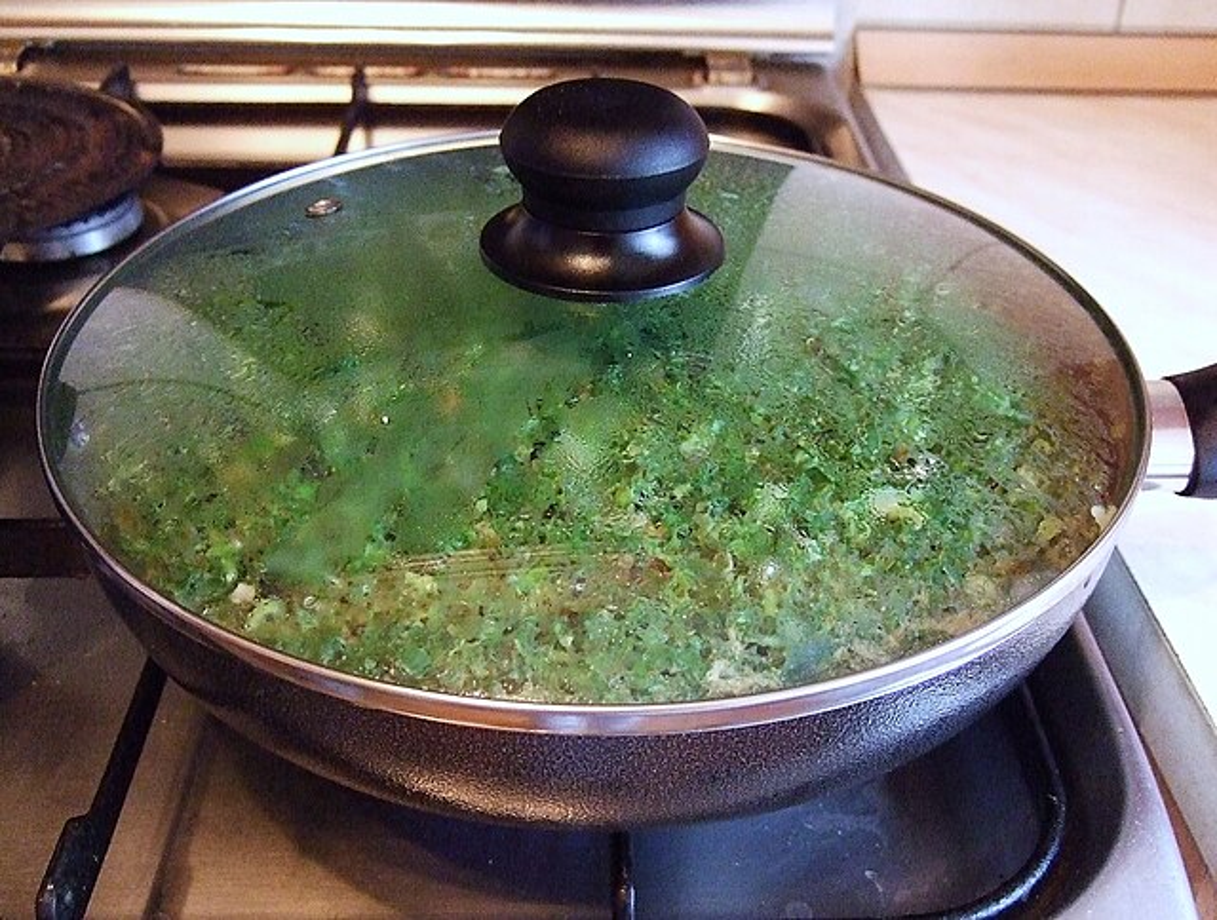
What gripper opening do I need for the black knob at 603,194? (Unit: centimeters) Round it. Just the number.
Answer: 6
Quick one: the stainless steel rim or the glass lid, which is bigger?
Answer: glass lid
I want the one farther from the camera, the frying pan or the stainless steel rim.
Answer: frying pan
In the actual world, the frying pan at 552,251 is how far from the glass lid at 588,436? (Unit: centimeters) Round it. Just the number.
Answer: 6
